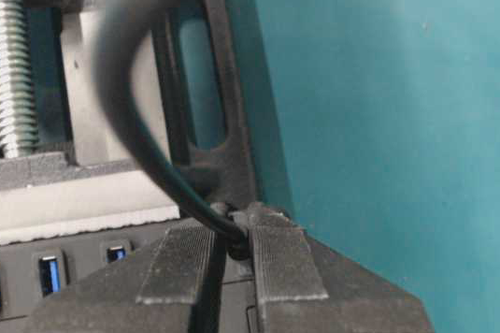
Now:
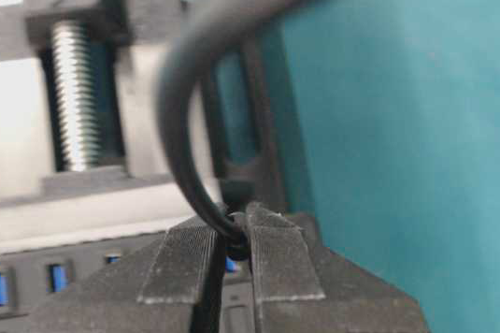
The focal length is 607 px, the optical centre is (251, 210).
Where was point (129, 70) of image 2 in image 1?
[77, 40]
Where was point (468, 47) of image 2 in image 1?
[462, 16]
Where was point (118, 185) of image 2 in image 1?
[60, 175]
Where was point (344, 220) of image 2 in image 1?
[324, 211]
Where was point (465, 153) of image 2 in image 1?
[459, 136]
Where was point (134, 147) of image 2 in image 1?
[80, 130]
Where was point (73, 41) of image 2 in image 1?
[6, 6]
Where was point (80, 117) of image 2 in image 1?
[14, 95]
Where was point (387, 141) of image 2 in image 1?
[372, 122]
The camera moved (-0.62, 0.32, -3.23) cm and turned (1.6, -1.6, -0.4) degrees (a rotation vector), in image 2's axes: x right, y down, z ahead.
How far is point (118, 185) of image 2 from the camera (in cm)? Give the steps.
Same point in image 1: (60, 175)
Lens distortion: small
With the camera's turn undone = (60, 175) rotated by (-1.6, 1.6, 0.4) degrees = (79, 191)
Shift in x = 79 − 118 = -39 px
Pixels from centre = 79 − 251 = -172 px
Depth = (focal length × move right − pixels from centre × move ahead) / shift = (607 × (-0.62) − (-172) × (-3.23)) / (-39) = (-376.34 − 555.56) / (-39) = -931.9 / (-39) = 23.9 cm
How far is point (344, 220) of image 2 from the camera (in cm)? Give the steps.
Same point in image 1: (324, 211)
Lens distortion: small
With the camera's turn undone = (324, 211) rotated by (-1.6, 1.6, 0.4) degrees = (341, 229)
Shift in y = 229 − 220 = 9 px, too small to triangulate
Depth by eye ≈ 28.4 cm
